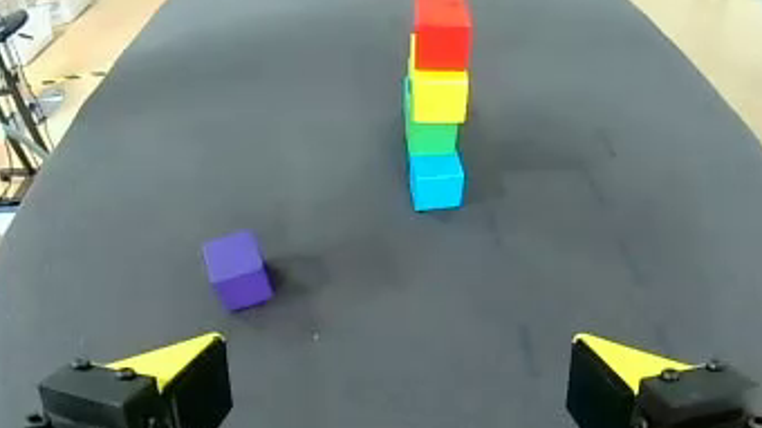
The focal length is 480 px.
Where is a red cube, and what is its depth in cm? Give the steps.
Pixel: (442, 14)
Edges: (415, 29), (471, 29)
Size in pixels = 471 - 415 = 56 px
True size ≈ 3.1 cm
Depth = focal length × true size / size in pixels = 480 × 3.1 / 56 = 26.6 cm
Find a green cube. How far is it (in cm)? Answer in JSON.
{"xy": [429, 137], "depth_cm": 29.2}
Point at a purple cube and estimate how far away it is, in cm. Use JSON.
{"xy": [238, 281], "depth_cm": 23.4}
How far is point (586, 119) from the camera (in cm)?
38.7
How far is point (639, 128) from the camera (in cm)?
38.2
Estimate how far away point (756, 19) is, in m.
2.67
